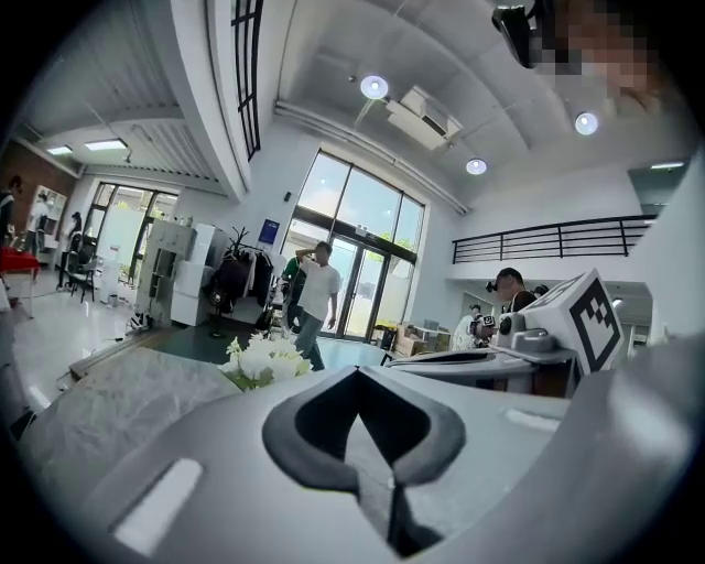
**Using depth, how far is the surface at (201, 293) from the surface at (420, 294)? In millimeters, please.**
About 4741 mm

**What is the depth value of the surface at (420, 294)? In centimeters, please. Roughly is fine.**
About 432 cm

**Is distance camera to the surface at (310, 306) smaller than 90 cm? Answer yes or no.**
No

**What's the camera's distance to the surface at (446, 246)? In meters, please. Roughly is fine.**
About 4.71 m

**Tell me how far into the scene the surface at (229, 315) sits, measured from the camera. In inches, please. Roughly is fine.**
About 103 in

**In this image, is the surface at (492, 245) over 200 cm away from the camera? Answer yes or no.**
Yes

